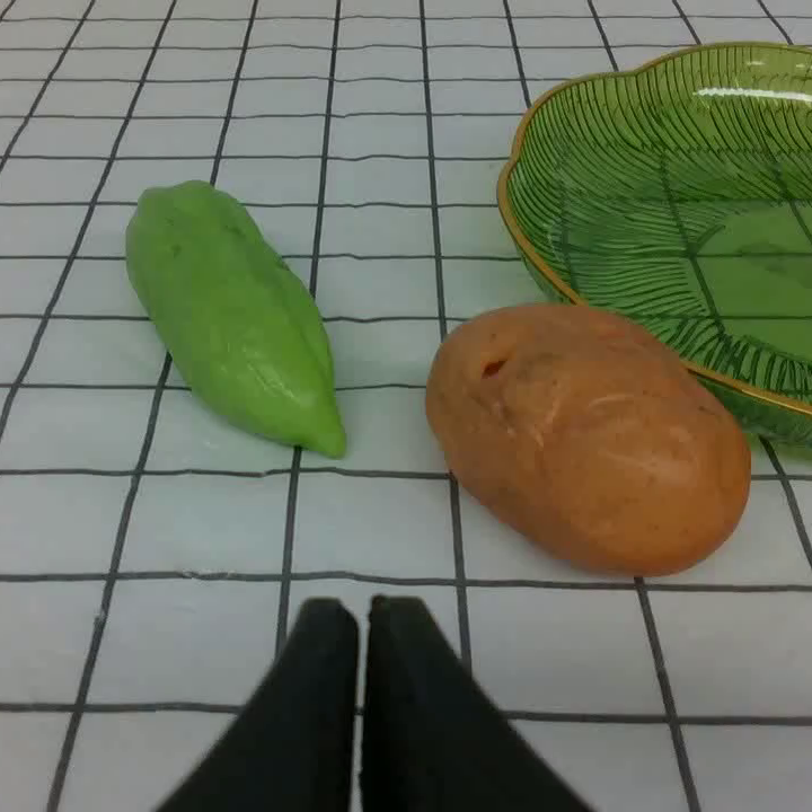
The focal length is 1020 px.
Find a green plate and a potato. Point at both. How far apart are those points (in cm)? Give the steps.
Green plate: at (784, 199), depth ≈ 41.9 cm
Potato: at (593, 447), depth ≈ 23.8 cm
Difference across the image ≈ 15.6 cm
Depth difference = 41.9 − 23.8 = 18.1 cm
Total distance = √(difference across the image² + depth difference²) = √(15.6² + 18.1²) = 23.9 cm
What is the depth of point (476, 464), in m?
0.27
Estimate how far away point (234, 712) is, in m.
0.25
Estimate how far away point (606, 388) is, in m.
0.25
